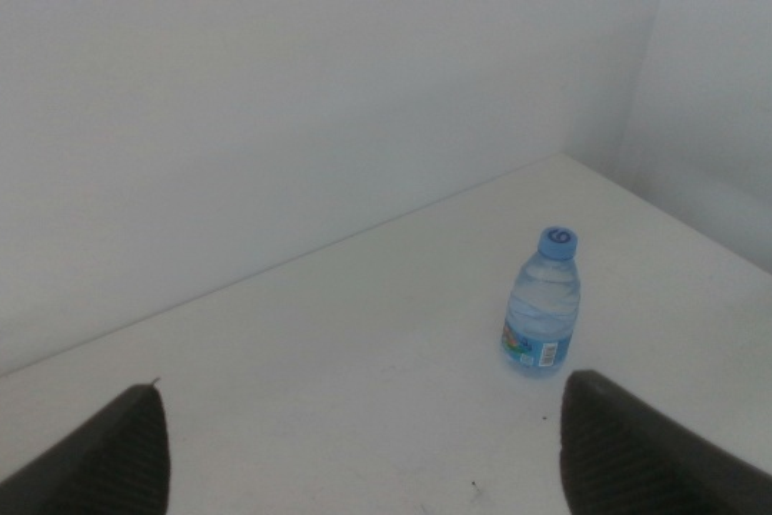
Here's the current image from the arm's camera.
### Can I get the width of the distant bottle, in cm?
I'd say 6.1 cm.

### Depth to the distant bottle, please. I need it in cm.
The depth is 57.4 cm.

